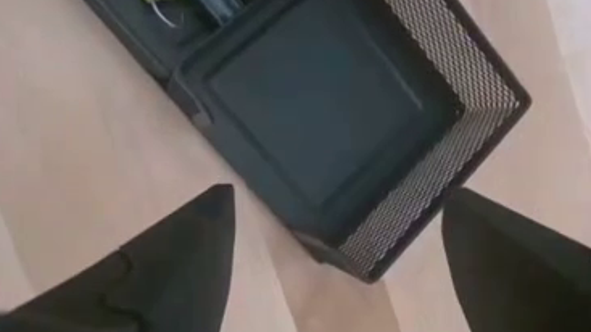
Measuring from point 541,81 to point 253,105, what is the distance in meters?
0.159

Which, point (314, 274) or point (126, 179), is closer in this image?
point (126, 179)

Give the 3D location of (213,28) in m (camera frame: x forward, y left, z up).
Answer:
(0.216, 0.034, 0.058)

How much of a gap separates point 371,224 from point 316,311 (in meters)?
0.047

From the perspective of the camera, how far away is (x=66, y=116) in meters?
0.206

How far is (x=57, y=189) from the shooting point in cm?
20.6

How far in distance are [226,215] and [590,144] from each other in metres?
0.260

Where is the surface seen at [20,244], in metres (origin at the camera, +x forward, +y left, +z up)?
(0.202, 0.105, -0.030)

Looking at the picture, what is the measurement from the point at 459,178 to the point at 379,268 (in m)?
0.049

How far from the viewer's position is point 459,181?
0.207m

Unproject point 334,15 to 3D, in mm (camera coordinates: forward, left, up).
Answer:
(237, -18, 69)

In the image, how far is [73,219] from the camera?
208 millimetres

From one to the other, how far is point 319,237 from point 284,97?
63 millimetres

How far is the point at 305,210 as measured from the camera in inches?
9.24

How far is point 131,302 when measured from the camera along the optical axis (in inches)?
2.44

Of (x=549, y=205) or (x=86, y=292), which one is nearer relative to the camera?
(x=86, y=292)

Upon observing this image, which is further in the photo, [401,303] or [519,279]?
[401,303]

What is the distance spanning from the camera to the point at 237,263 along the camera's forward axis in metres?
0.229

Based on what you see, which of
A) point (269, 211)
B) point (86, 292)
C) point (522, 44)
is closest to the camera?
point (86, 292)

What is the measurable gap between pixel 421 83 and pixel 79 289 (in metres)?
0.213

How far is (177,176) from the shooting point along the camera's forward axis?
0.220 metres

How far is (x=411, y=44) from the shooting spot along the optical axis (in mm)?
249

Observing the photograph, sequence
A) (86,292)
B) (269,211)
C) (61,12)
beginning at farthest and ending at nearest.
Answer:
(269,211) → (61,12) → (86,292)
